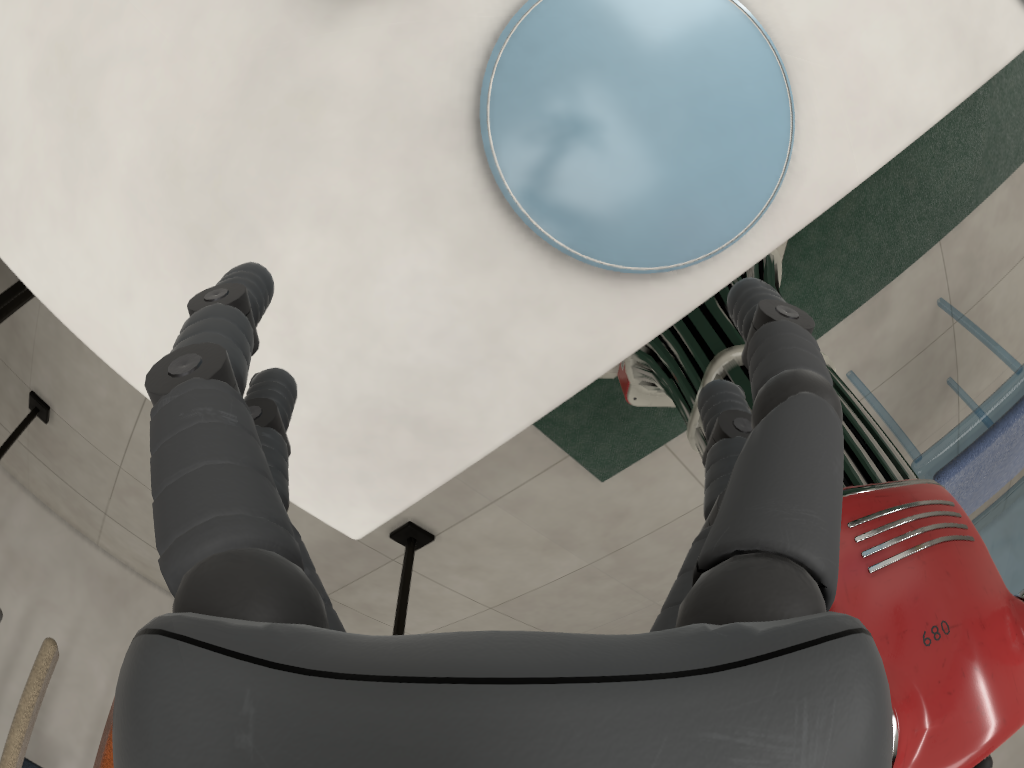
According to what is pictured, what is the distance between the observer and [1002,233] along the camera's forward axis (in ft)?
3.283

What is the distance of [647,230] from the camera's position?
34.2 centimetres

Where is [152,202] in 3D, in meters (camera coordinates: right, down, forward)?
(-0.332, -0.168, 0.321)

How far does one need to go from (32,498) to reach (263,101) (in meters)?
3.405

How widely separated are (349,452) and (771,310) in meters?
0.478

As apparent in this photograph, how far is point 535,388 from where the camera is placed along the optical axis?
45.3 centimetres

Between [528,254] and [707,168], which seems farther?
[528,254]

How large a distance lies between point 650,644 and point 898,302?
1.775 metres

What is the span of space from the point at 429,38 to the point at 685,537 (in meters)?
2.023

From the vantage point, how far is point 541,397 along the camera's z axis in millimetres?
459

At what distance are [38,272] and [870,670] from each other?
69.2 cm

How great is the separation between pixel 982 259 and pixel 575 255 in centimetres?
189.2

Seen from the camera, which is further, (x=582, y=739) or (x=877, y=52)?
(x=877, y=52)

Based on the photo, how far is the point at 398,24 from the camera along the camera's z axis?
26.0cm

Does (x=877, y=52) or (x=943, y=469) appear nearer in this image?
(x=877, y=52)

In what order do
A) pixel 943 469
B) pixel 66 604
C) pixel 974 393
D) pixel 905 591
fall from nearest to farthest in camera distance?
pixel 905 591, pixel 943 469, pixel 974 393, pixel 66 604

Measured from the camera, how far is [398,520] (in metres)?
1.755

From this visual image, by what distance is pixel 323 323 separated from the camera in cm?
40.5

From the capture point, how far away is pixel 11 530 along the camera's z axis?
1.582 metres

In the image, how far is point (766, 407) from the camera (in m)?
0.079

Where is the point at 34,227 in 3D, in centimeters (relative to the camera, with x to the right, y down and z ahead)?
(-54.1, -17.7, 31.0)

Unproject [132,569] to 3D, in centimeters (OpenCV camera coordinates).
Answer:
(-250.8, 122.6, 220.9)

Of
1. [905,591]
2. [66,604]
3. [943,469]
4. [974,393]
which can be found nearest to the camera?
[905,591]
